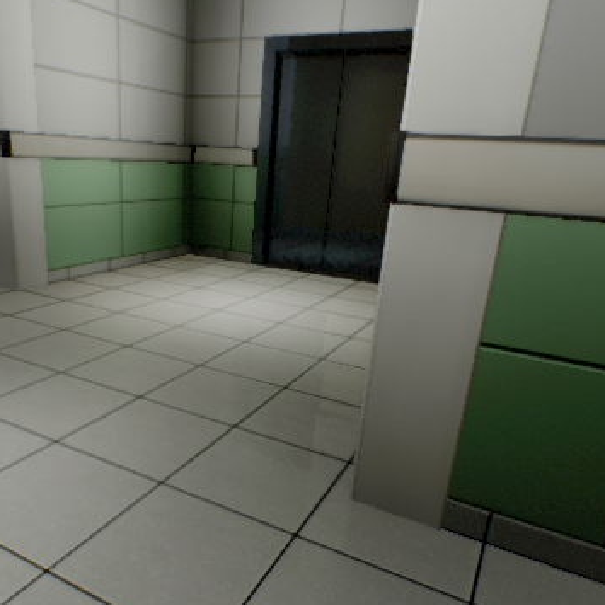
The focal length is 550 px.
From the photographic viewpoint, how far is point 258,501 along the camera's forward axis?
1.74 meters

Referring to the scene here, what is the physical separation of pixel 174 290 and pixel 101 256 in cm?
93

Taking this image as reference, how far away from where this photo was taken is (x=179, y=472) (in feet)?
6.06

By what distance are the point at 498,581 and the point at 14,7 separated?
169 inches

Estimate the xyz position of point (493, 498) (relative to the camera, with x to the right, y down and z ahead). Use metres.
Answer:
(0.56, 0.59, 1.65)

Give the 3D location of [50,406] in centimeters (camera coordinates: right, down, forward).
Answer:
(-110, 45, 222)

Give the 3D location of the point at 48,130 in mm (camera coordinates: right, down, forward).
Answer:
(-1951, -1300, 4096)

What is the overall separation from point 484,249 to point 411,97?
44 centimetres

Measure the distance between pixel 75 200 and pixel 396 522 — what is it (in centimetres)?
382

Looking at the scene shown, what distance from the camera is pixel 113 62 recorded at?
462cm

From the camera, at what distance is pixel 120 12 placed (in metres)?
4.62

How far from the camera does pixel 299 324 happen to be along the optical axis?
3765 millimetres

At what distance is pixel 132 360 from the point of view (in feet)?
9.30

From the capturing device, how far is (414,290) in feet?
5.25

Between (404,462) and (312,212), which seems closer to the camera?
(404,462)

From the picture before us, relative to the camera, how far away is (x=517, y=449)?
1.60 metres

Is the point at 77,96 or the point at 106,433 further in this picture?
the point at 77,96

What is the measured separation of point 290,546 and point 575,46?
4.78 feet

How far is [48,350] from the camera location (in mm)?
2861

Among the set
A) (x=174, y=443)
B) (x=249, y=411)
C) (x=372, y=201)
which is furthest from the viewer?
(x=372, y=201)

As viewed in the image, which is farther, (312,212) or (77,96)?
(312,212)

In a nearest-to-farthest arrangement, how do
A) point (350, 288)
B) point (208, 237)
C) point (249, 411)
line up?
1. point (249, 411)
2. point (350, 288)
3. point (208, 237)

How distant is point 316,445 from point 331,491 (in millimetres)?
314
